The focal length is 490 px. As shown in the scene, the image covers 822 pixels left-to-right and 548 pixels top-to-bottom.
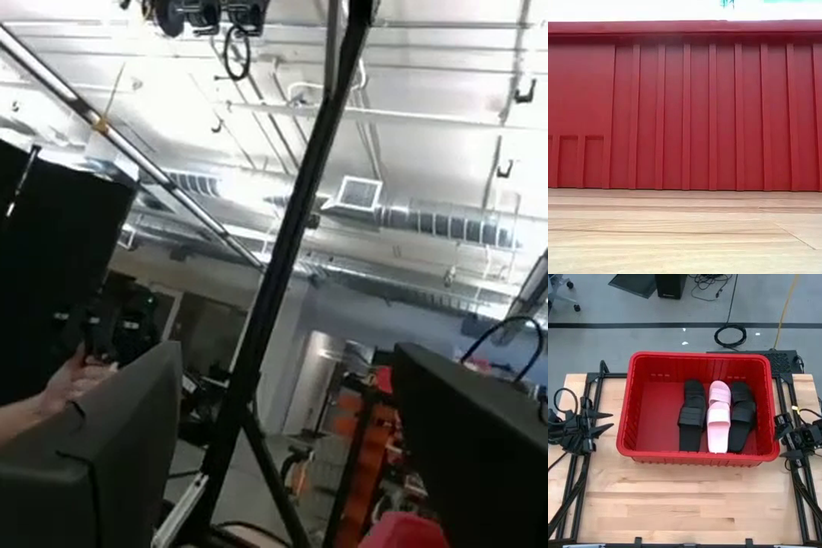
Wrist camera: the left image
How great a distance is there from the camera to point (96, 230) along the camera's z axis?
2123mm

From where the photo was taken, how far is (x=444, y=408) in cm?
8.5

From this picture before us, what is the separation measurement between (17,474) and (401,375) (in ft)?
0.254

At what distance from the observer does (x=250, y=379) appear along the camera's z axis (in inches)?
31.83

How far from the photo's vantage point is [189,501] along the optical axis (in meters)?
0.756

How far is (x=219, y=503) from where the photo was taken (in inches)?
30.99

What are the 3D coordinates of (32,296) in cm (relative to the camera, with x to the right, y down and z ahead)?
(-105.8, 9.7, 207.2)

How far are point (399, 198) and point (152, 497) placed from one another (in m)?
4.014

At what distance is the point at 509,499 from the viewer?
0.069 metres

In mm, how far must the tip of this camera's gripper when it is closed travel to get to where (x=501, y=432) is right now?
49

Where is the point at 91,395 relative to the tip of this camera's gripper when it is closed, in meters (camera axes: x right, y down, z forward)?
(-0.030, 0.000, -0.036)

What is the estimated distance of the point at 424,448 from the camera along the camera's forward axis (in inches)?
3.63

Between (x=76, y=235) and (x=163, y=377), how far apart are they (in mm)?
2231

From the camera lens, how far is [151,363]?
0.296 feet

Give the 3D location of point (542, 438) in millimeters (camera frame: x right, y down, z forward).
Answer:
(34, 21, 65)

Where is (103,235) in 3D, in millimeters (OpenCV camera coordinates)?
(-756, -170, 2112)

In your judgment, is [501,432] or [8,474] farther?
[501,432]

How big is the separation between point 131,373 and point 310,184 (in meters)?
0.792

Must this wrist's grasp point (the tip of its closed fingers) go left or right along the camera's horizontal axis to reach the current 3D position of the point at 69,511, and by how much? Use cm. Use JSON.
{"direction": "left", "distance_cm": 2.4}

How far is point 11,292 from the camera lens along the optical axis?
2.073 m

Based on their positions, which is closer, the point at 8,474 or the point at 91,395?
the point at 8,474

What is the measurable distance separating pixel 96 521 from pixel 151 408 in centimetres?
2.2
